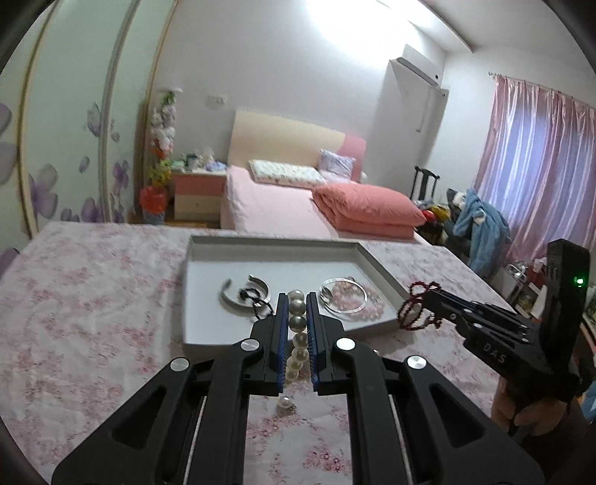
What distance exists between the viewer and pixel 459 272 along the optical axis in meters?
0.548

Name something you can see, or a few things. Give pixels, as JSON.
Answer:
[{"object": "white pearl bracelet", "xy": [297, 328]}]

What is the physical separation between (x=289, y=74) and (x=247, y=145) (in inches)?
33.72

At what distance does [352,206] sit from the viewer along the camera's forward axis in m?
1.314

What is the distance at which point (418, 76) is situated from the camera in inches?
85.31

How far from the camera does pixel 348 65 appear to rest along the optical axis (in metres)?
1.922

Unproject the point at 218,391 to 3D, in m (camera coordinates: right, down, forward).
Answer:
(-0.022, 0.042, 0.052)

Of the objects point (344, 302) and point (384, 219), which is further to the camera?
point (384, 219)

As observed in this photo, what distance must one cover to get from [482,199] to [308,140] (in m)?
2.148

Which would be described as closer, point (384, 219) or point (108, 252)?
point (108, 252)

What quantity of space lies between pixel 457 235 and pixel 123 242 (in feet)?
7.486

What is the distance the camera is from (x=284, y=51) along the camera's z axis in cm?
167.8

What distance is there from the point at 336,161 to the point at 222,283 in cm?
223.8

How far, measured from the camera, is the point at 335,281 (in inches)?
14.59

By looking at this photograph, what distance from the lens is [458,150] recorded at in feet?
7.493

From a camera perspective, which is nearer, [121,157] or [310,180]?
[121,157]

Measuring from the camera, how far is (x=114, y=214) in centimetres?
129.6

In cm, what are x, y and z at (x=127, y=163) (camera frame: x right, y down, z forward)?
(-138.5, -63.9, 142.1)
